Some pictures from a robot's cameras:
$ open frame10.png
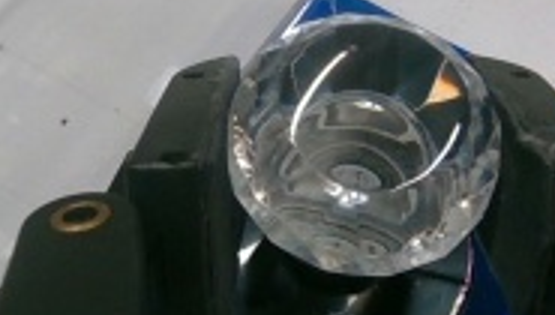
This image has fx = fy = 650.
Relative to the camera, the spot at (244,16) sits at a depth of 18.1cm.
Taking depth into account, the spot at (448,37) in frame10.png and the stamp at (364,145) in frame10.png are 10.6cm apart.
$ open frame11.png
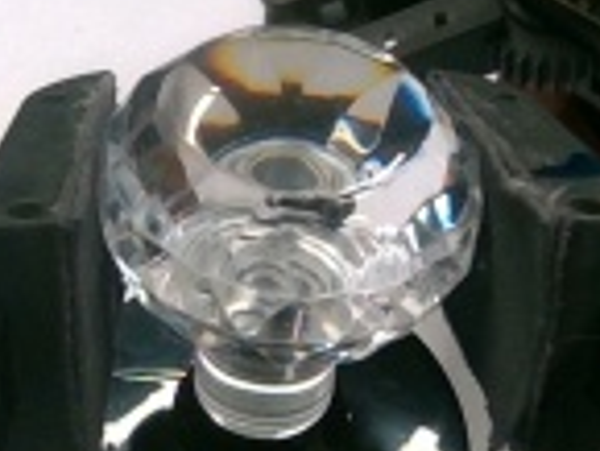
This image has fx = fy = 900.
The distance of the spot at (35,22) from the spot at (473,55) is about 26.8cm.
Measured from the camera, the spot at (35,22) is 38.7cm away.
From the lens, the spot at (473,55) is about 17.1cm away.
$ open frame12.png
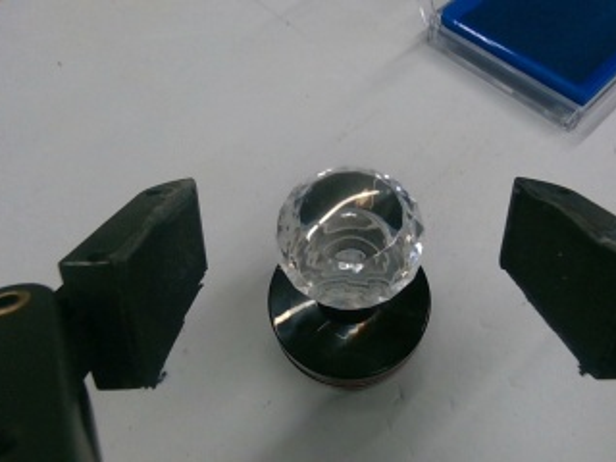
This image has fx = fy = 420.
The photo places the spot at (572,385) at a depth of 13.5cm.
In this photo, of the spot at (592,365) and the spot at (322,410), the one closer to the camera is the spot at (592,365).
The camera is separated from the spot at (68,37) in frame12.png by 25.3cm.
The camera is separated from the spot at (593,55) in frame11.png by 16.5cm.
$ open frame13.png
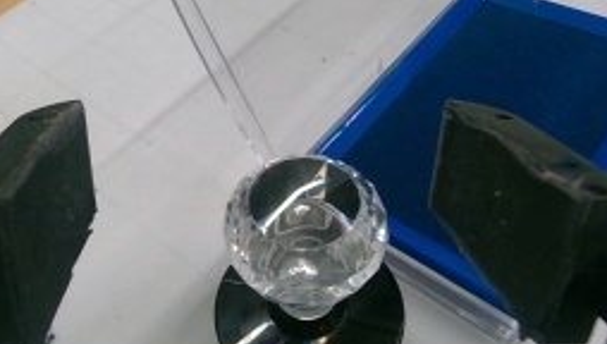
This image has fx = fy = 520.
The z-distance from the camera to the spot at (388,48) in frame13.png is 23.7cm.
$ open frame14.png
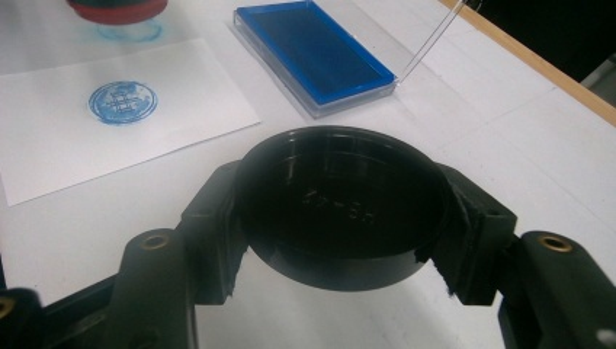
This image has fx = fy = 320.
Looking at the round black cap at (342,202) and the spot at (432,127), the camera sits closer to the round black cap at (342,202).
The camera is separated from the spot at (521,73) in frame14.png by 35.6cm.
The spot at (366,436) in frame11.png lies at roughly 10.8cm from the camera.
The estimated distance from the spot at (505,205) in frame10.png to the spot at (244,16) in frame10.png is 11.2cm.
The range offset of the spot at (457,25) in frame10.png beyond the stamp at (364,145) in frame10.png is 9.6cm.
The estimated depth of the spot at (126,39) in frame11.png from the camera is 38.1cm.
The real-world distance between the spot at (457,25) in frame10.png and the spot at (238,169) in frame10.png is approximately 11.7cm.
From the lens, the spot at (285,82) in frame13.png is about 19.9cm away.
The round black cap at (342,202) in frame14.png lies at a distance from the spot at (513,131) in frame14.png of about 25.4cm.
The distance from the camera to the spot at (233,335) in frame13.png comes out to 13.9cm.
